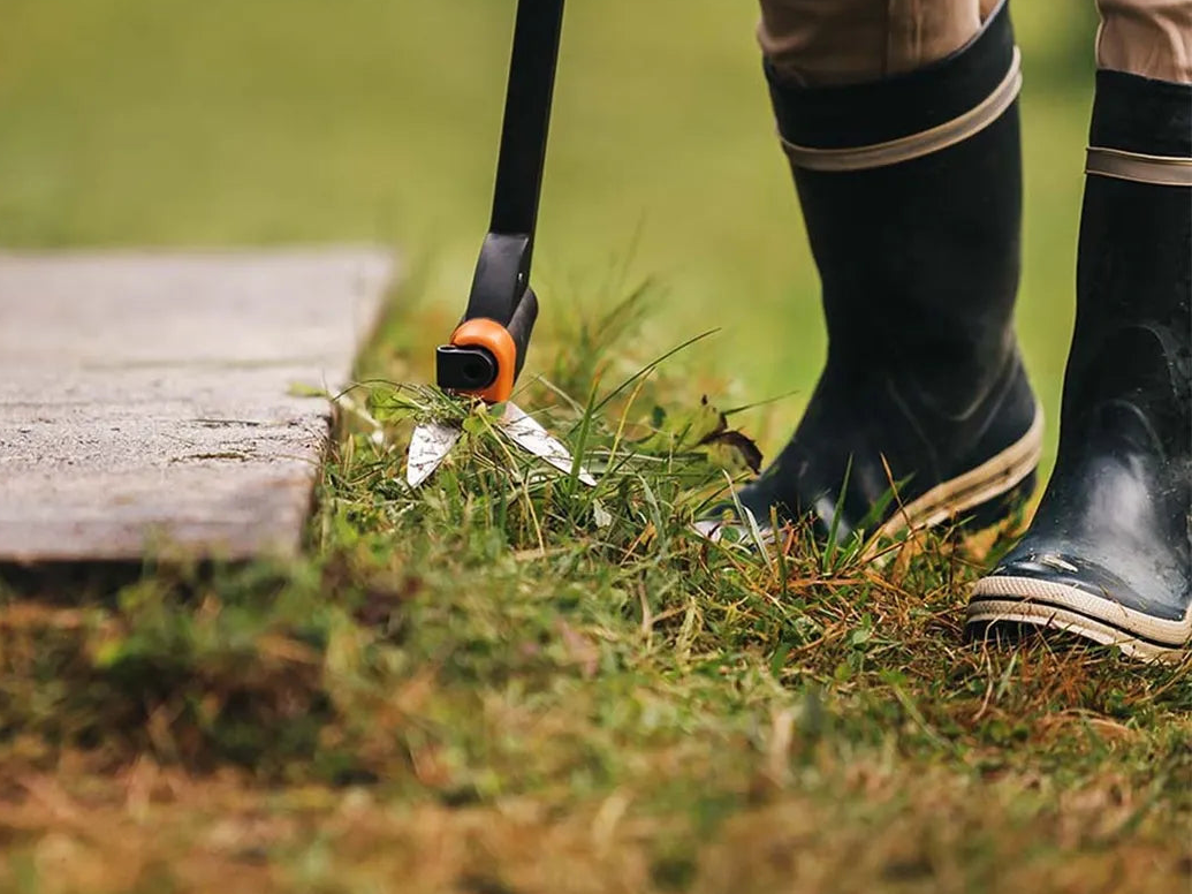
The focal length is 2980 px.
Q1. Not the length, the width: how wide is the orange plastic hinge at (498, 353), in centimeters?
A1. 4.5

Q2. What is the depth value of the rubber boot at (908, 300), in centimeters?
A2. 177.2

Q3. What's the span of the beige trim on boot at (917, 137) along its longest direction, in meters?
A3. 0.139

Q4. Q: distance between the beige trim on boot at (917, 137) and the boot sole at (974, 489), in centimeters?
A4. 21.9

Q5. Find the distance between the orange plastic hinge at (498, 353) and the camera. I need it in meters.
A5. 1.560

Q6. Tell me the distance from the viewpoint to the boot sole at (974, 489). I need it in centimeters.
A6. 180.1

